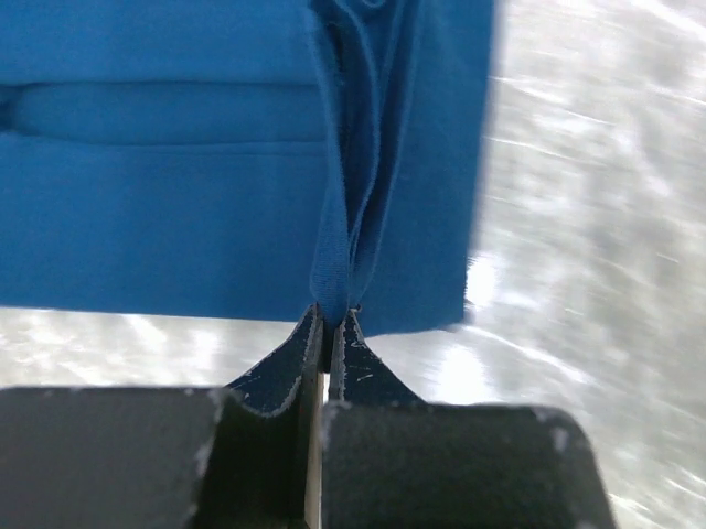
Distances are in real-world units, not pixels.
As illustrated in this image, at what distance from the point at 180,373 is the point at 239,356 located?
0.118ft

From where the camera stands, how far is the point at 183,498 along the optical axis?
0.100ft

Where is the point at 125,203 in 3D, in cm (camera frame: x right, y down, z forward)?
(-12.3, -3.5, 23.3)

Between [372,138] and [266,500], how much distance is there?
0.178 m

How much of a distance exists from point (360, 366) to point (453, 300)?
15.6 cm

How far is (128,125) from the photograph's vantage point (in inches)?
9.08

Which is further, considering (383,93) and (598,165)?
(598,165)

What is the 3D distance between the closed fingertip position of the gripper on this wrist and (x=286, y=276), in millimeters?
92

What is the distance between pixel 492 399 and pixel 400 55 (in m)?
0.193

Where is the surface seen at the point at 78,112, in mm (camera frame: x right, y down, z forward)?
(-147, -83, 230)

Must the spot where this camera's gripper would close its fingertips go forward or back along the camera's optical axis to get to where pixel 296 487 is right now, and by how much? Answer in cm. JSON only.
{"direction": "back", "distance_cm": 8.6}

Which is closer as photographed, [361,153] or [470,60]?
[361,153]

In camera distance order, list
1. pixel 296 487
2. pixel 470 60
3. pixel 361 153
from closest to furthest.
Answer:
pixel 296 487
pixel 361 153
pixel 470 60

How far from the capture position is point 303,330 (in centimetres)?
12.1

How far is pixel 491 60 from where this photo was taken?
0.758 feet

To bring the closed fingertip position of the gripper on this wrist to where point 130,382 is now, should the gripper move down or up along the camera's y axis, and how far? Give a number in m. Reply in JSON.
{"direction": "down", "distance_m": 0.049}

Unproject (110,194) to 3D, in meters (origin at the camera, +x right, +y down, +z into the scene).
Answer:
(-0.131, -0.040, 0.233)

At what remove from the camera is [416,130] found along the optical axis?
0.225 metres

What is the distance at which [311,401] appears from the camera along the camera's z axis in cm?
7.8

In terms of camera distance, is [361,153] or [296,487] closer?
[296,487]

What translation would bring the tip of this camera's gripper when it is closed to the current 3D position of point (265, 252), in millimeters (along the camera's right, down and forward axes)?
(-41, -25, 85)

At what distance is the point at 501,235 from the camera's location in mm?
240

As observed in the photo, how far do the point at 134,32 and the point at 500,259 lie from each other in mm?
231

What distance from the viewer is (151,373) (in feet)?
0.806

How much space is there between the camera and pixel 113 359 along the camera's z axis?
245mm

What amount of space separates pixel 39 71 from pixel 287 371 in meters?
0.237

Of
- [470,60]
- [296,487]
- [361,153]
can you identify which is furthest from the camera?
[470,60]
